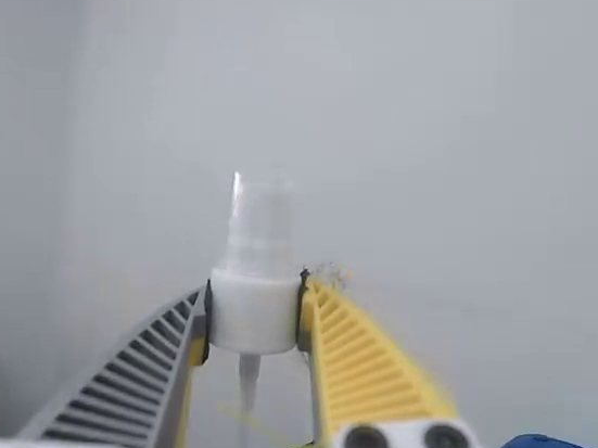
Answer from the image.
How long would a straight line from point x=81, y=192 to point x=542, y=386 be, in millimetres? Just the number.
793

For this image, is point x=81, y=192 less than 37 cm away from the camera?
No.

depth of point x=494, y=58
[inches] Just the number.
20.2

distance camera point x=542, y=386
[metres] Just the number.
0.495

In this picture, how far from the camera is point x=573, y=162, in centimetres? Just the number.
47.5

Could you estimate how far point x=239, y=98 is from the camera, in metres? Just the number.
0.704

